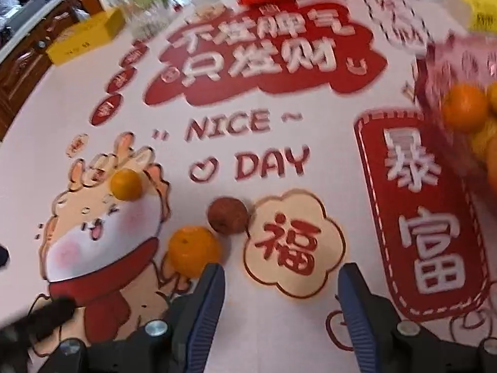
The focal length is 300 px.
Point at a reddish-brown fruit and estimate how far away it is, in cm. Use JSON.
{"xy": [229, 216], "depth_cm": 22.7}
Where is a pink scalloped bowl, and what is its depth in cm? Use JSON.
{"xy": [443, 69], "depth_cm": 24.5}
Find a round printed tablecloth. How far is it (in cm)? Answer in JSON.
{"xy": [280, 345], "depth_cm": 19.3}
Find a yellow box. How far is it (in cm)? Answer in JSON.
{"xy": [85, 36], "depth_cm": 47.2}
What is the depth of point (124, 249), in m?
0.25
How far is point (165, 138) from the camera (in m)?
0.31
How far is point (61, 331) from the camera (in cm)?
20.8
